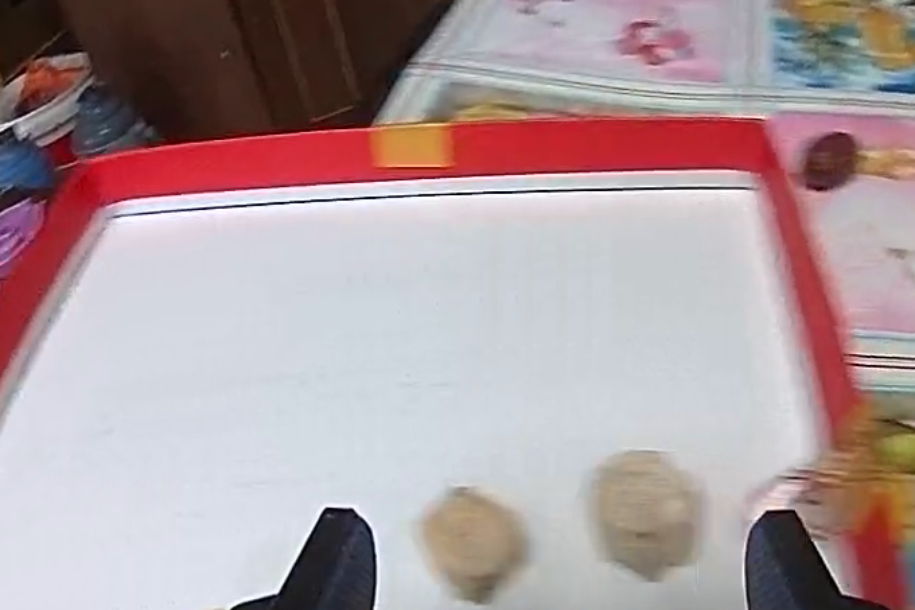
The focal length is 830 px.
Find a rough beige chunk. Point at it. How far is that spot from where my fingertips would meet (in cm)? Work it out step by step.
Where the fingertips would meet: at (559, 527), depth: about 13.1 cm
Rough beige chunk: at (647, 508), depth: about 18.3 cm
Forward = object depth - fingertip depth = 18.3 - 13.1 = 5.2 cm
Right of the fingertips: about 2.0 cm
Down from the fingertips: about 1.0 cm
Distance = sqrt(forward^2 + right^2 + down^2) = sqrt(5.2^2 + 2.0^2 + 1.0^2) = 5.7 cm
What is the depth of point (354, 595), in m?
0.10
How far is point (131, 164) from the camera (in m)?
0.29
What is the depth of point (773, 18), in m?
0.41
